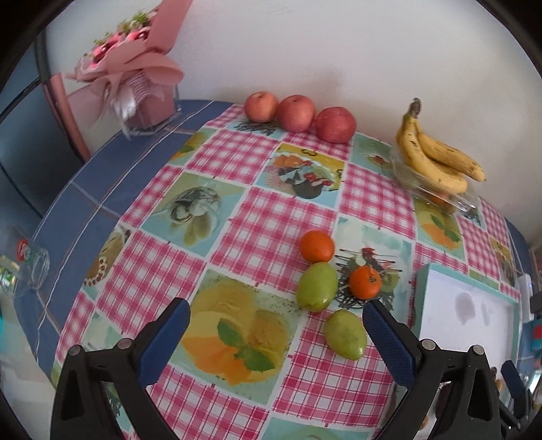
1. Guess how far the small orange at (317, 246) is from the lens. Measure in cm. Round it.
21 centimetres.
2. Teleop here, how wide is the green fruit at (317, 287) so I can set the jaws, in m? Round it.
0.04 metres.
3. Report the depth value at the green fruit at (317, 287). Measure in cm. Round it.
19 centimetres.
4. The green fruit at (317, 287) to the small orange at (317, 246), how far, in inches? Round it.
2 inches.
